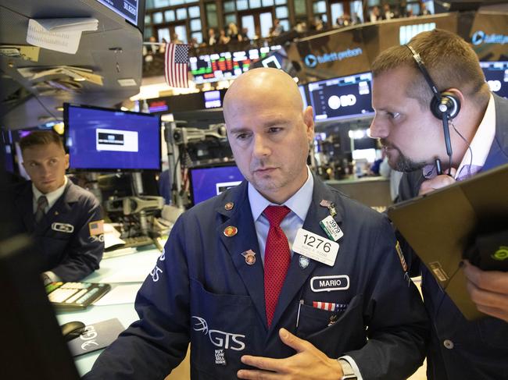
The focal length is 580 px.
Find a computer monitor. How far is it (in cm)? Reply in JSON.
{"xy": [112, 139], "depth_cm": 247.1}
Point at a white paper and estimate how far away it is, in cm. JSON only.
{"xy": [69, 24], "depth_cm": 185.6}
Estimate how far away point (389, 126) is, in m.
1.635
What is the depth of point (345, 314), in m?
1.414
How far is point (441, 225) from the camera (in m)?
1.204
